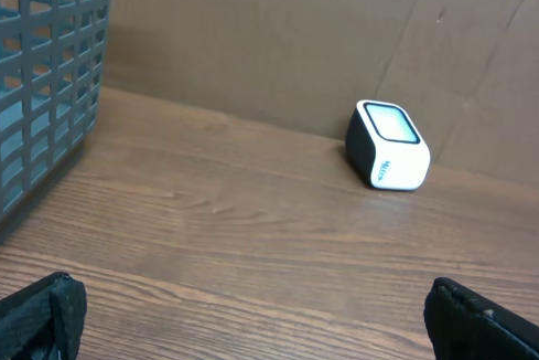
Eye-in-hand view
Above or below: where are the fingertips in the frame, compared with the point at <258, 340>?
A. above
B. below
A
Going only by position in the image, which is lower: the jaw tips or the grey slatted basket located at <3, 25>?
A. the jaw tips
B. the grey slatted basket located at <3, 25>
A
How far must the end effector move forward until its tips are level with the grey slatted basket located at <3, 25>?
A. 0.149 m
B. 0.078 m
A
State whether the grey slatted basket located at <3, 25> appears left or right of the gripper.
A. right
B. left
B
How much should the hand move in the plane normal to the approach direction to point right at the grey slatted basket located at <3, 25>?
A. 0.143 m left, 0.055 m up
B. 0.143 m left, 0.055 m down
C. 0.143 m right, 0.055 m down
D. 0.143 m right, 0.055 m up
A
